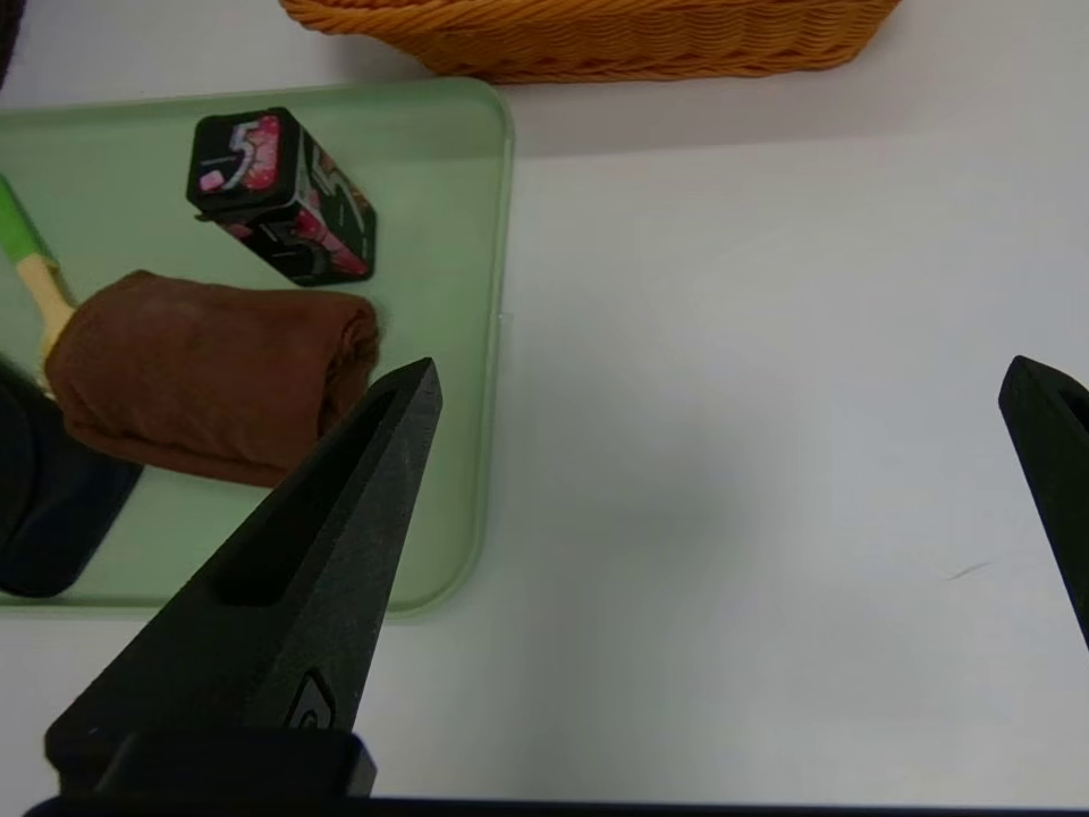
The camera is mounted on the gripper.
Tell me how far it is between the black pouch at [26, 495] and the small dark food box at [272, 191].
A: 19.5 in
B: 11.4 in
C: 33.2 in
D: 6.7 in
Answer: D
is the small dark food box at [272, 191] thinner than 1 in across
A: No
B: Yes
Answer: A
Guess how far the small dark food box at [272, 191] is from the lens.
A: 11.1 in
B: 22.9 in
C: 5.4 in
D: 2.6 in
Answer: A
